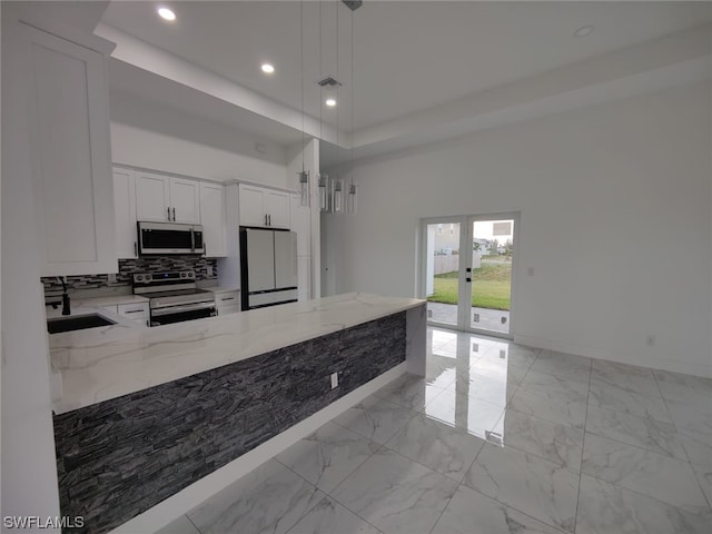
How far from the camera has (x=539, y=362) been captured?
12.2ft

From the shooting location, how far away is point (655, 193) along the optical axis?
3.40 metres

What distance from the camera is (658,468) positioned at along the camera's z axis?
1926mm

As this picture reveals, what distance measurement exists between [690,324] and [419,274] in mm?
3334

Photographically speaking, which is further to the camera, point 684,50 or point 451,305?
point 451,305

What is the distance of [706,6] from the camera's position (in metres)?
2.50

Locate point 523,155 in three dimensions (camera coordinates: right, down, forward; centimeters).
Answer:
(236, -157, 420)

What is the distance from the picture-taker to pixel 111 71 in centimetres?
301

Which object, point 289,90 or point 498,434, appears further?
point 289,90

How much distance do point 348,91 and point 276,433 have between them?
152 inches

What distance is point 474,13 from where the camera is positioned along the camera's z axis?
2.58 m

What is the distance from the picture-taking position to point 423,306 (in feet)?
10.6

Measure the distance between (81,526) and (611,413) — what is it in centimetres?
359

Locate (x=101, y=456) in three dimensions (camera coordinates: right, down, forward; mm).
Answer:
(-1083, 808, 1271)

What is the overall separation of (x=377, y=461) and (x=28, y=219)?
7.05 ft

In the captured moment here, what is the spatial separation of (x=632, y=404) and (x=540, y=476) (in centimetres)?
160

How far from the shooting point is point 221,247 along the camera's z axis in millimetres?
4195

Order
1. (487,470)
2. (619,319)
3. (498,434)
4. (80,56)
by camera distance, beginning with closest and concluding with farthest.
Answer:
(80,56)
(487,470)
(498,434)
(619,319)

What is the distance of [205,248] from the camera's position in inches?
158

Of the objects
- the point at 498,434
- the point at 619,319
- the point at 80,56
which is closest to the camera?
the point at 80,56

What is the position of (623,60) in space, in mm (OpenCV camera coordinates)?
(2754, -2124, 3072)

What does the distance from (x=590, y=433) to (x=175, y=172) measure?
16.5 ft

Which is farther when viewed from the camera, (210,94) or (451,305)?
(451,305)
